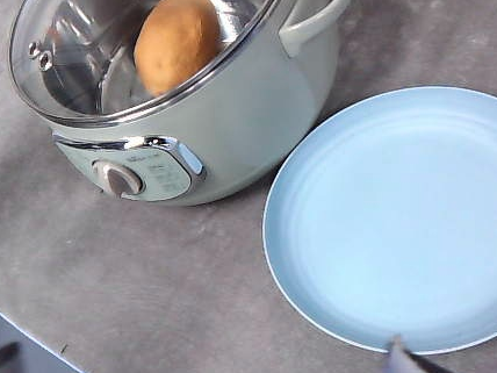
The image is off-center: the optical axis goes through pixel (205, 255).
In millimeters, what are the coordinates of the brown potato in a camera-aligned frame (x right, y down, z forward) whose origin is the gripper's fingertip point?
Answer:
(-20, -196, 273)
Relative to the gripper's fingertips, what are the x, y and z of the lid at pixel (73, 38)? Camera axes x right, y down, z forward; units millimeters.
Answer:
(-116, -217, 330)
